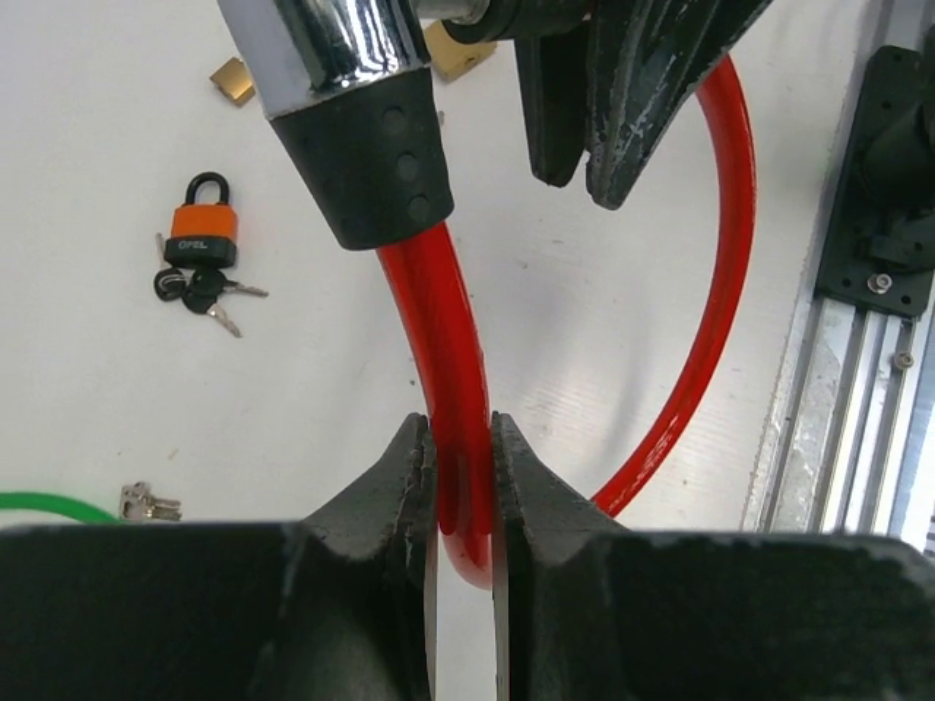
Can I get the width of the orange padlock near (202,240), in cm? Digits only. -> 4.3
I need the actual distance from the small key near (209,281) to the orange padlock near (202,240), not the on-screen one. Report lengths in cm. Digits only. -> 2.9
